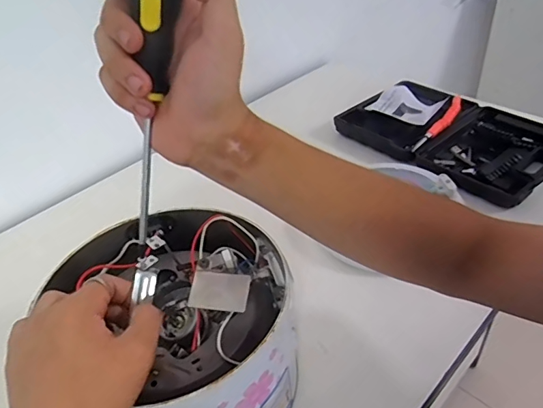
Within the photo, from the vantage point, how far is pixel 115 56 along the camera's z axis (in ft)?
0.993

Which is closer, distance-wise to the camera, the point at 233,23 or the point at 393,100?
the point at 233,23

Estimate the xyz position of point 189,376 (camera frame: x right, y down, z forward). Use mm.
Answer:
(-63, 134, 354)

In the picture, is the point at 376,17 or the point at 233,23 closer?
the point at 233,23

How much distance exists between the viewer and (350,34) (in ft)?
5.215

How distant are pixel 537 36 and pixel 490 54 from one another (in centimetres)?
13.4

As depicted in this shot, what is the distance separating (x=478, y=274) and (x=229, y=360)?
21.7 centimetres

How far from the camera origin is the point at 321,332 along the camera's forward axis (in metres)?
0.494

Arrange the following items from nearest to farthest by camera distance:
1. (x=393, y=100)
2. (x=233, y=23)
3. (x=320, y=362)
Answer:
(x=233, y=23) → (x=320, y=362) → (x=393, y=100)

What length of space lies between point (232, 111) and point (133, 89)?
6.5 cm

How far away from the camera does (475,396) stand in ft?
3.730

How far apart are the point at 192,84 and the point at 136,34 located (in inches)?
1.88

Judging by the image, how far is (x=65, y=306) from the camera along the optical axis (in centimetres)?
31.3

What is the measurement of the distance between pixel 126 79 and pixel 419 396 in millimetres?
389

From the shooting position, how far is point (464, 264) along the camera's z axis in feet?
1.233

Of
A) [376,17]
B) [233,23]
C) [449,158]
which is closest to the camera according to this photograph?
[233,23]

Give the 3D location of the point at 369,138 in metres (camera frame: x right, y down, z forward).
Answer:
(0.165, -0.111, 0.770)

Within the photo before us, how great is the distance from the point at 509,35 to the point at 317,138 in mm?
926

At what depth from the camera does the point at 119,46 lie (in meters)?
0.301

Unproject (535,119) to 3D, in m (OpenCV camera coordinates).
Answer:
(0.432, -0.138, 0.741)

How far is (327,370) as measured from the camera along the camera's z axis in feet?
1.546

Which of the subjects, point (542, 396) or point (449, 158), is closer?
point (449, 158)

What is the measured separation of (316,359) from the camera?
47.9 cm
